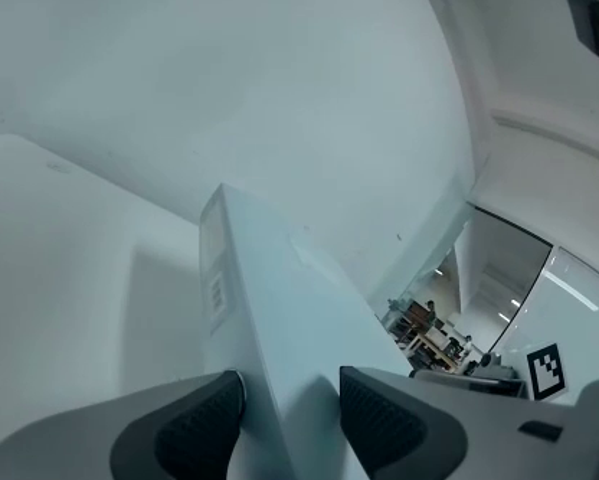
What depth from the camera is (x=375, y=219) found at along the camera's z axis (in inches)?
47.98

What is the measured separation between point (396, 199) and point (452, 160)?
676mm

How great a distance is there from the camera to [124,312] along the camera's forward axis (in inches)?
11.89

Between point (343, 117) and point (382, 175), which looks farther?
point (382, 175)

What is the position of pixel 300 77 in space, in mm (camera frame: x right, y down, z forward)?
(6, -563, 675)

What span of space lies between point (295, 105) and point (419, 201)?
107.7 centimetres

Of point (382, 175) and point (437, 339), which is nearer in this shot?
point (382, 175)

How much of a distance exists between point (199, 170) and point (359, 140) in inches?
26.55

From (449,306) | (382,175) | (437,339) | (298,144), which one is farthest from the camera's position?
(449,306)

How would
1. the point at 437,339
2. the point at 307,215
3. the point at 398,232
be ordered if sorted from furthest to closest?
the point at 437,339 > the point at 398,232 > the point at 307,215

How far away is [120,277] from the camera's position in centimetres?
33.6

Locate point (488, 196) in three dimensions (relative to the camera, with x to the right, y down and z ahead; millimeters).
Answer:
(1868, -477, 1791)

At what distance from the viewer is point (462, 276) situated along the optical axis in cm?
348.3

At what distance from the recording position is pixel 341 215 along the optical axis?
3.499ft

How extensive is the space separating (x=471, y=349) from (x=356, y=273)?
570.1 centimetres

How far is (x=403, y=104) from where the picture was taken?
0.954 metres

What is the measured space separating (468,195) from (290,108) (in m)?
1.956

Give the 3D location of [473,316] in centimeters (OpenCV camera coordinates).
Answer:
(469.8, 191.7, 476.3)

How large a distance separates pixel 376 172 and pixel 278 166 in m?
0.538

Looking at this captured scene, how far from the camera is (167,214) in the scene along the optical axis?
556mm

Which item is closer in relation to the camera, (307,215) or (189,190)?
(189,190)

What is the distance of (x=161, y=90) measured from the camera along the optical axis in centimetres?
49.2

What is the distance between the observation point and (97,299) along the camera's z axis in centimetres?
27.5
